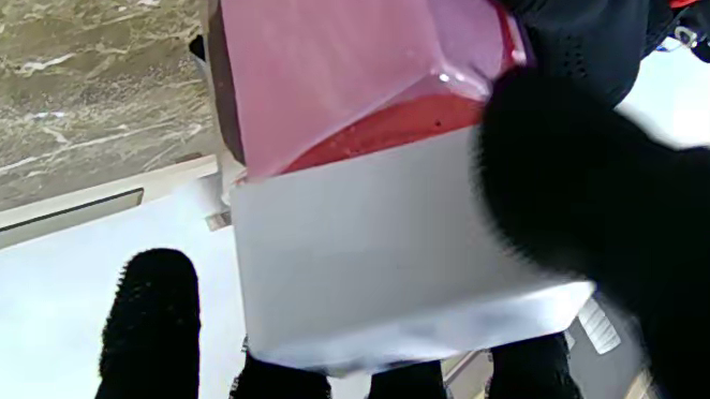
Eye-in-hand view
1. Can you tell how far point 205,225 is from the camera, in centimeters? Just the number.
71.4
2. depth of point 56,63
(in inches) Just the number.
14.7
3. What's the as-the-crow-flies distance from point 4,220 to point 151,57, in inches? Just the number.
9.0
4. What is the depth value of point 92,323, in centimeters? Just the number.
59.3
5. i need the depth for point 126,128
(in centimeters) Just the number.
48.7
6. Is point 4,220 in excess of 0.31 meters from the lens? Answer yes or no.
yes
